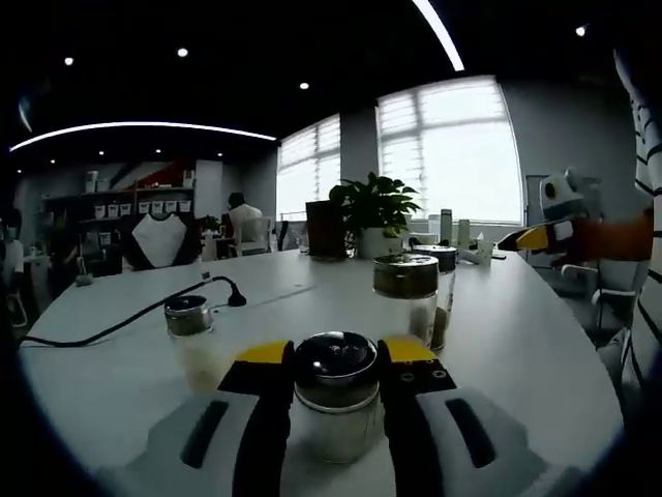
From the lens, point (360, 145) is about 2781mm away.
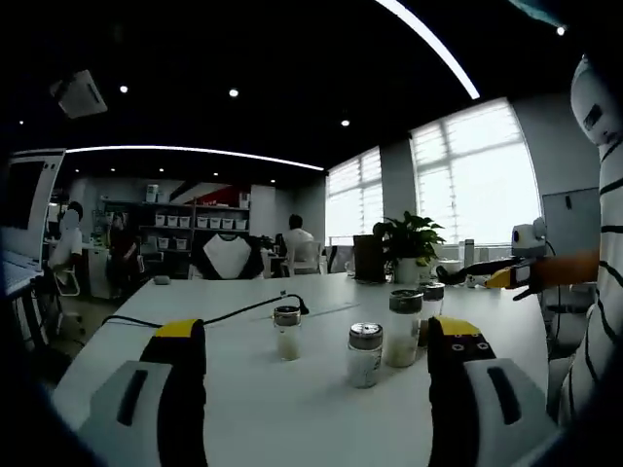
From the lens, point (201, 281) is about 862mm away.
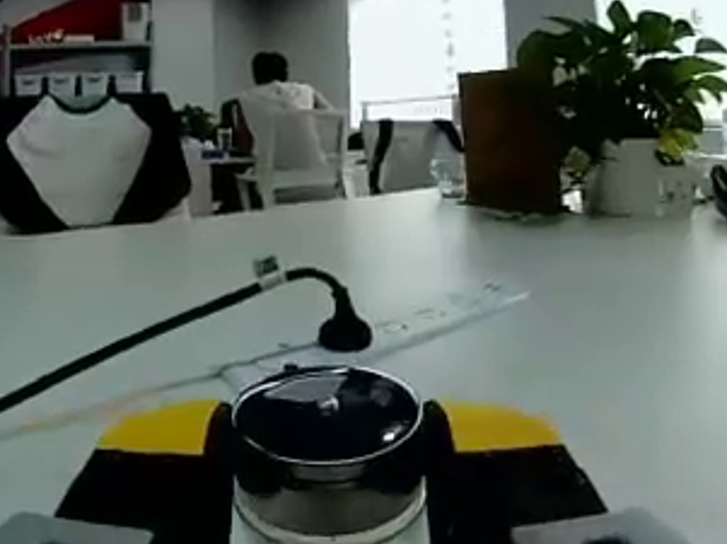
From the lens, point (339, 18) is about 4075mm away.
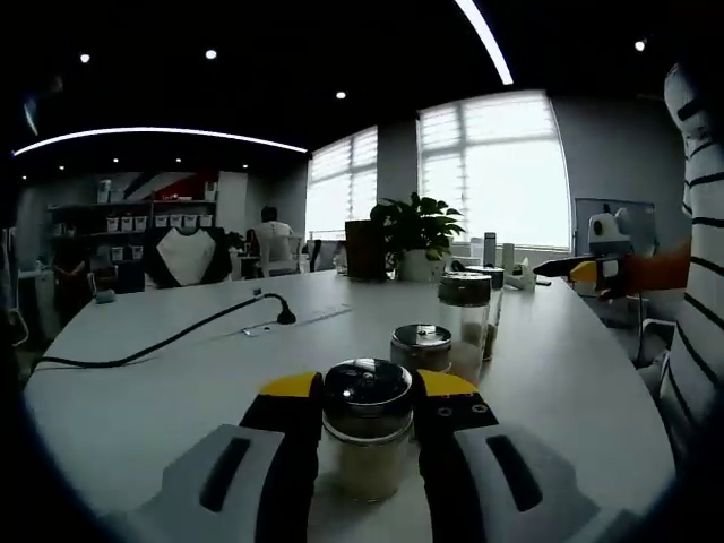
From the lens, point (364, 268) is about 1034mm away.
